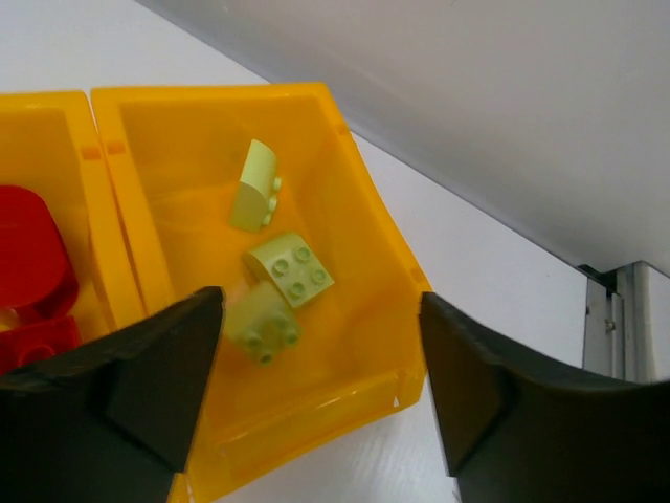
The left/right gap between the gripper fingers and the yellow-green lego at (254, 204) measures 4.0 centimeters left.
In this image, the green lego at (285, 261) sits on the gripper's left.
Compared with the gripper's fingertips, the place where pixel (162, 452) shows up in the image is lower.
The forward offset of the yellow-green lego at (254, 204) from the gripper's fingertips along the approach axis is 8.9 centimeters.
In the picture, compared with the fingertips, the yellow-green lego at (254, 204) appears higher.
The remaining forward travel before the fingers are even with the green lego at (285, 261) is 6.6 centimeters.
